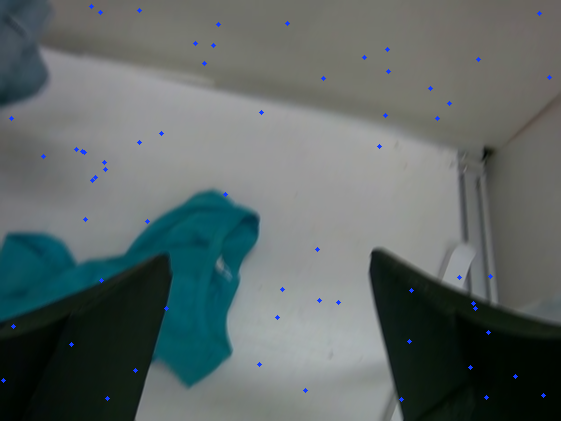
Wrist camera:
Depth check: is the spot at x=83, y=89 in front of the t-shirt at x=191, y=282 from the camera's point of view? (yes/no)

no

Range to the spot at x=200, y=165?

21.4 inches

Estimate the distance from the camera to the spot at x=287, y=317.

17.8 inches

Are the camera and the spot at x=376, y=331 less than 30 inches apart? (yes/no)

yes

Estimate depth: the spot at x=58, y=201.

19.2 inches

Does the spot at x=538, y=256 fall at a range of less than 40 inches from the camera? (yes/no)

yes

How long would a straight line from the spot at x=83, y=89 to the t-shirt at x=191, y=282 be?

15.7 inches

